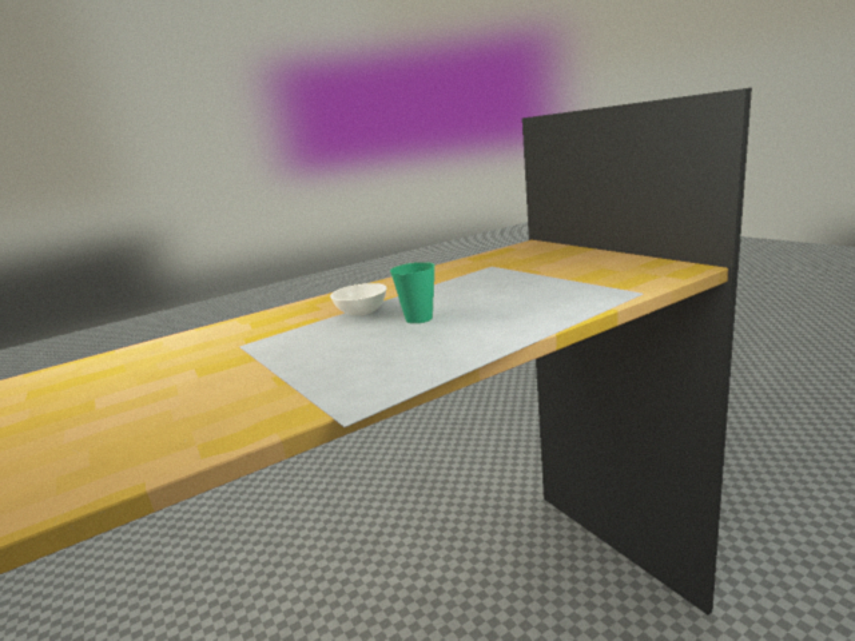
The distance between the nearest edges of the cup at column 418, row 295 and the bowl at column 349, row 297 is 2.2 in.
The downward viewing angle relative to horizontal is 19 degrees.
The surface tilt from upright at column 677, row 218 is 0 degrees.
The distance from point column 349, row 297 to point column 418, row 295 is 8.7 in.
